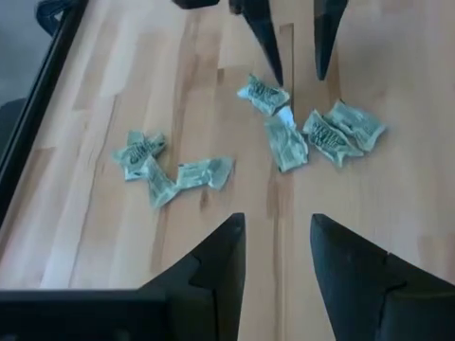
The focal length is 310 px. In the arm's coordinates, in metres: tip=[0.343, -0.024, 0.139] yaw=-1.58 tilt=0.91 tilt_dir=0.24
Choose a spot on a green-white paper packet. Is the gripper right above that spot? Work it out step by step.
Green-white paper packet: pixel (268, 98)
Where the gripper would land: (322, 287)
Offset right in the image ≈ -0.029 m
Offset up in the image ≈ 0.173 m
Image right, in the arm's axes = (cos(yaw), sin(yaw)) = (cos(-1.58), sin(-1.58)) = (-0.009, -1.000)
Image up, in the arm's axes = (-sin(yaw), cos(yaw)) = (1.000, -0.009)
Move = offset right × image right + offset up × image up = -0.029 × (-0.009, -1.000) + 0.173 × (1.000, -0.009) = (0.173, 0.027) m
Target = tip + move = (0.343, -0.024) + (0.173, 0.027) = (0.516, 0.003) m
Length of the move = √(0.173² + 0.027²) = 0.175 m
Lined up (within 0.02 m)? 0.175 ≥ 0.02, so no
